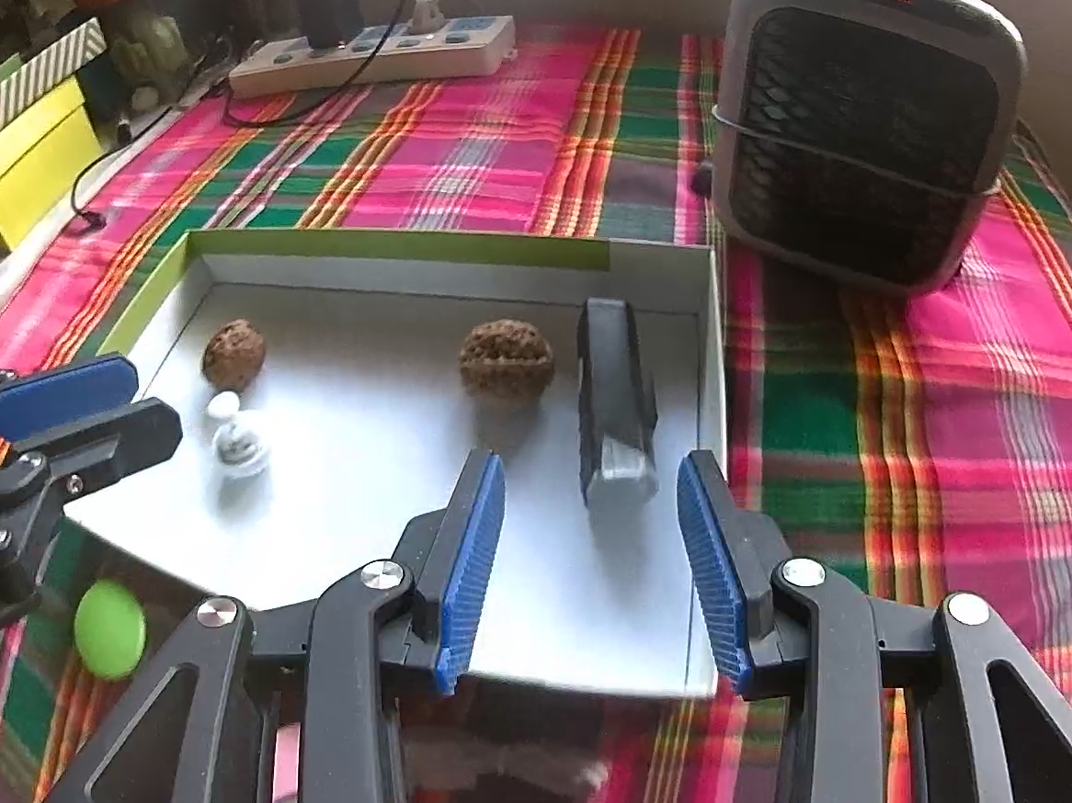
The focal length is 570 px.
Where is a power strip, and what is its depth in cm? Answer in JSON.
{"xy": [474, 45], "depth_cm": 37.1}
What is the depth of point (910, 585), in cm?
14.5
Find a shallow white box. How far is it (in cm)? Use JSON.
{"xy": [367, 319], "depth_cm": 22.4}
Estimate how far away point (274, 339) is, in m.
0.218
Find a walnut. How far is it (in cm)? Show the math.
Position in the image: (505, 360)
Opposite edges: (461, 349), (553, 371)
Apparent span = √((553 − 461)² + (371 − 349)²) = 95 px
Physical span ≈ 3.1 cm
Depth = focal length × physical span ÷ apparent span = 570 × 3.1 ÷ 95 = 18.6 cm
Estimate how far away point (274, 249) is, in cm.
22.4
